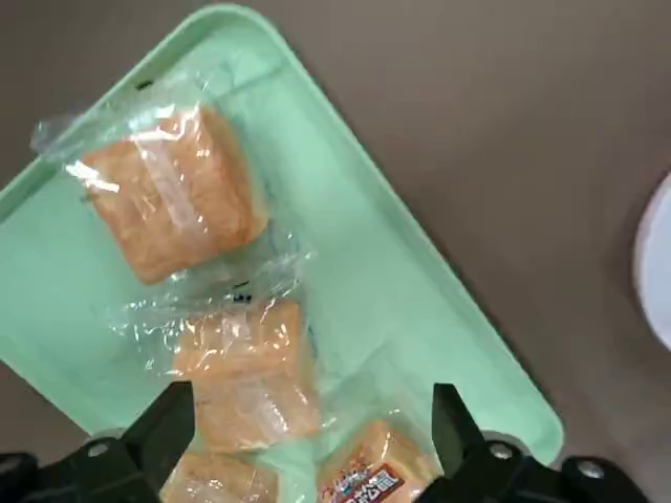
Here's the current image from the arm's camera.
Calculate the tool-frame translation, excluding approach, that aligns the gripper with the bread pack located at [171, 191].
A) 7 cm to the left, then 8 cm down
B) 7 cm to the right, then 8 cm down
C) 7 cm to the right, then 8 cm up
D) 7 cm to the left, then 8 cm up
D)
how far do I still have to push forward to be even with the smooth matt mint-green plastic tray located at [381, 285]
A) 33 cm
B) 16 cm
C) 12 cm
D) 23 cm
C)
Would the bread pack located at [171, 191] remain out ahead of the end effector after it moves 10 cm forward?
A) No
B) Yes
A)
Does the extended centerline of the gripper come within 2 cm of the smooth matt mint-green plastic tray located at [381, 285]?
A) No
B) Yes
A)
